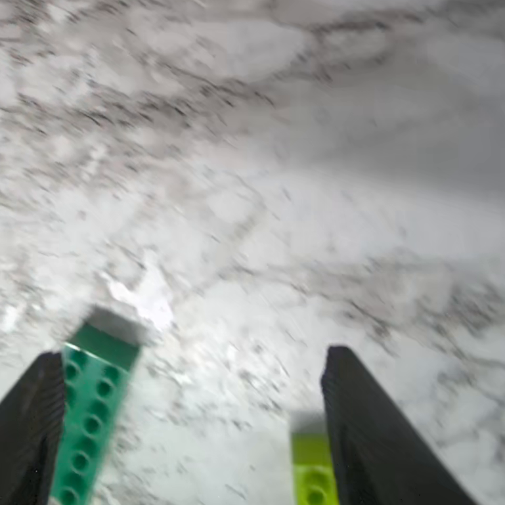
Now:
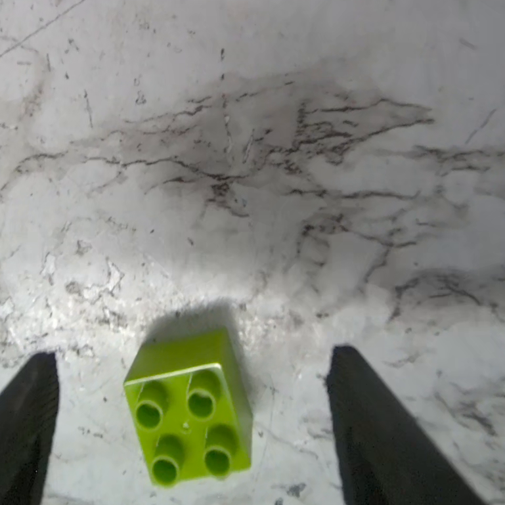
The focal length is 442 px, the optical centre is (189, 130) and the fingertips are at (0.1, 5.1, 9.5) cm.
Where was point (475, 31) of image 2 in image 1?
out of view
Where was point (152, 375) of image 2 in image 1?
[312, 464]
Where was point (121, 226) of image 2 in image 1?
[294, 338]
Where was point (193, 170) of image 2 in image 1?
[362, 311]
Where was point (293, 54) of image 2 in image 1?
[458, 248]
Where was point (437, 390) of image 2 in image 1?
out of view
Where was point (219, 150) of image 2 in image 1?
[385, 302]
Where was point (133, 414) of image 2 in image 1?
[300, 493]
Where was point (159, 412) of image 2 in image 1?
[323, 497]
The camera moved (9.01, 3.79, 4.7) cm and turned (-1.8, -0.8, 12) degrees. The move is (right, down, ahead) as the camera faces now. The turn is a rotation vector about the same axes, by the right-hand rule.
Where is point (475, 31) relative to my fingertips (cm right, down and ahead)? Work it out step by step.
Match in image 1: out of view, so can't triangulate
Depth by eye ≈ 13.0 cm
Right of the camera ≈ 8.4 cm
Down from the camera ≈ -2.7 cm
From the fingertips = (right, down, depth) - fingertips = (8.4, -2.7, 13.0) - (0.1, 5.1, 9.5) = (8.3, -7.8, 3.5) cm
If I closed now, would that point be between the fingertips? no
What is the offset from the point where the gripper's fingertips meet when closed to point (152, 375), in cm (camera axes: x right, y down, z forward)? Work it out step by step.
Match in image 1: (312, 464)
Lens distortion: small
Corrected for the turn = (312, 464) rotated by (1.8, 0.8, -12) degrees = (380, 412)
Shift in x = 380 - 152 = 228 px
Pixels from centre = 380 - 189 = 191 px
Depth = (focal length · move right - pixels from centre · move ahead) / shift = (442 · 9.01 - 191 · 4.7) / 228 = (3982.42 - 897.7) / 228 = 3084.72 / 228 = 13.5 cm
Right of the camera ≈ -1.2 cm
Down from the camera ≈ 7.0 cm
From the fingertips = (right, down, depth) - fingertips = (-1.2, 7.0, 13.5) - (0.1, 5.1, 9.5) = (-1.3, 1.9, 4.0) cm
If I closed now, would that point be between the fingertips? no
